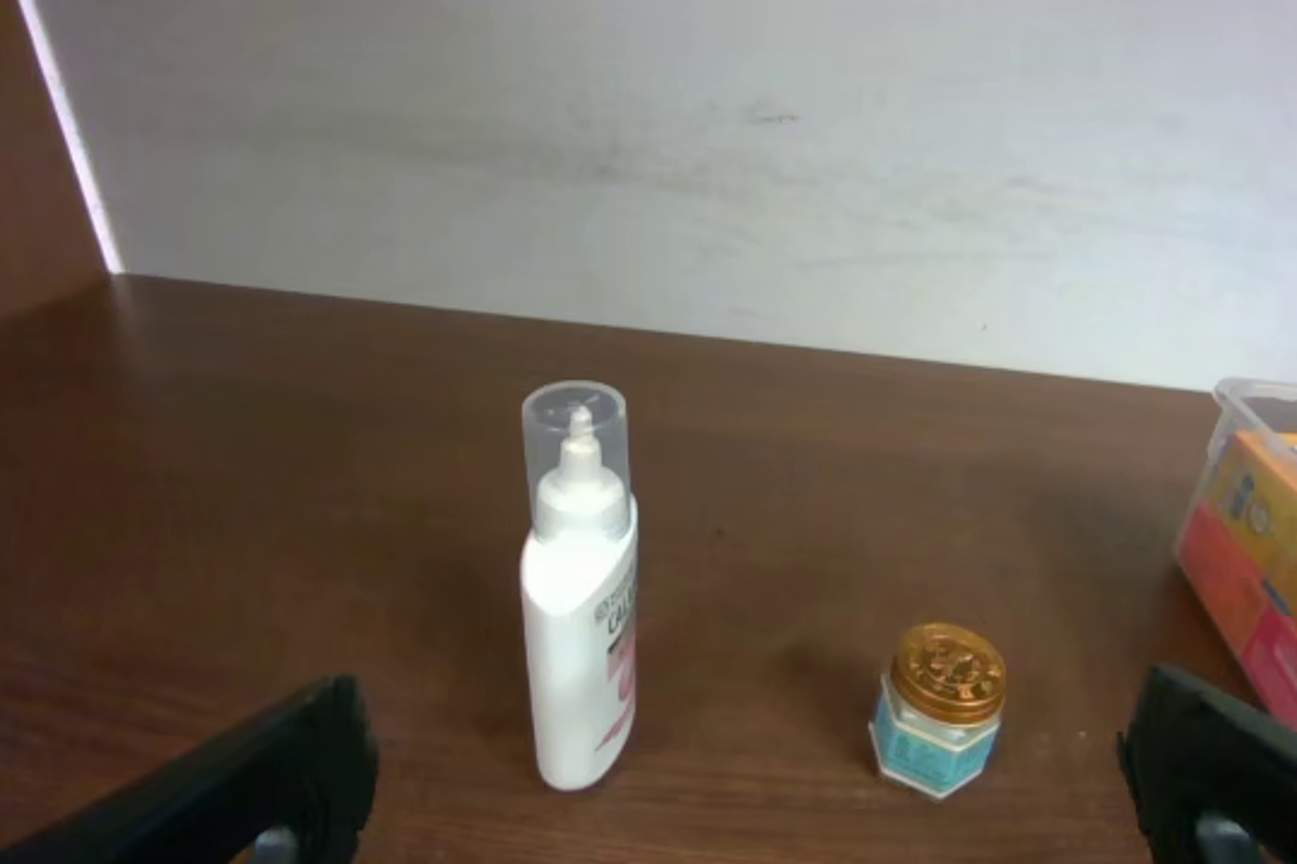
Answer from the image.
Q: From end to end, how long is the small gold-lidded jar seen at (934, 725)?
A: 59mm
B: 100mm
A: A: 59mm
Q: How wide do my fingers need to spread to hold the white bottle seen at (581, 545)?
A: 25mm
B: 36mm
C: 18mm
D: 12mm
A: B: 36mm
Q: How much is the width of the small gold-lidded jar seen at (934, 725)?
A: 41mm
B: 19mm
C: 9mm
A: A: 41mm
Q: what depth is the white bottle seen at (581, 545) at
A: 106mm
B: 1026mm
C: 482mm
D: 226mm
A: D: 226mm
